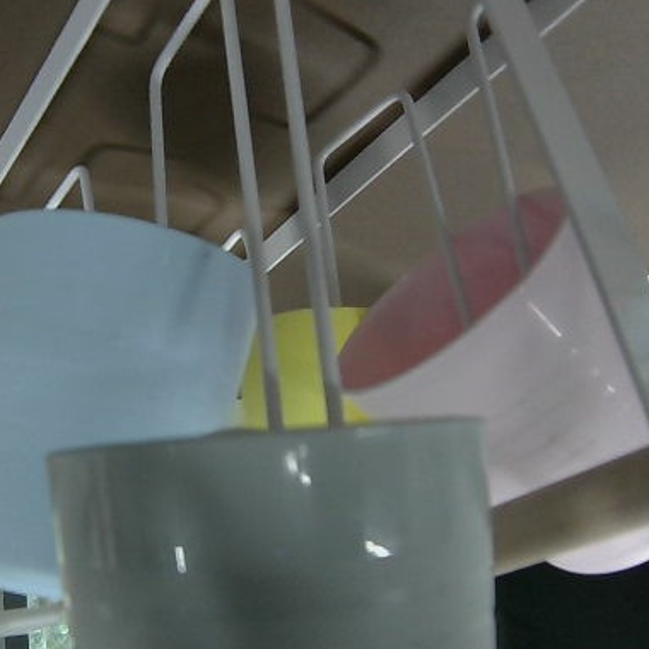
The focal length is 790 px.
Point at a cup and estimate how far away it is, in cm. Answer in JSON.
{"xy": [279, 595], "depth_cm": 11.6}
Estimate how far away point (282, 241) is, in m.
0.34
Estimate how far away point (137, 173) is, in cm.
29.9
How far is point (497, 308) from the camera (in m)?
0.17
